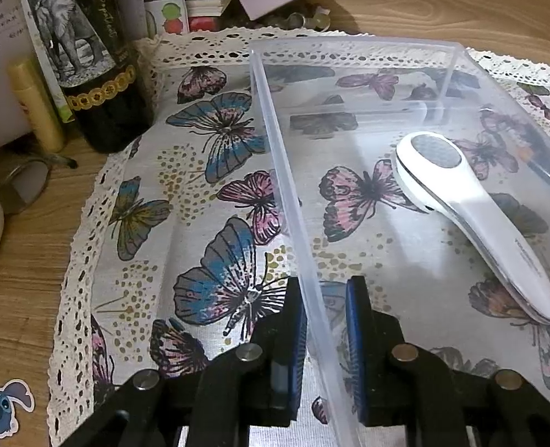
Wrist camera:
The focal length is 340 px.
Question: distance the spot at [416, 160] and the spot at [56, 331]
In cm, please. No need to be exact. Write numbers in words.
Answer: twenty-four centimetres

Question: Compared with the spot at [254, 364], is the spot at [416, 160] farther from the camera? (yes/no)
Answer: yes

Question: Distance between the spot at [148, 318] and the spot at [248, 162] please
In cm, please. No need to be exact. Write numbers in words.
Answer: twelve centimetres

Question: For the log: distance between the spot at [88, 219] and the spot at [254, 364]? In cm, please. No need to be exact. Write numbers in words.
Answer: twenty centimetres

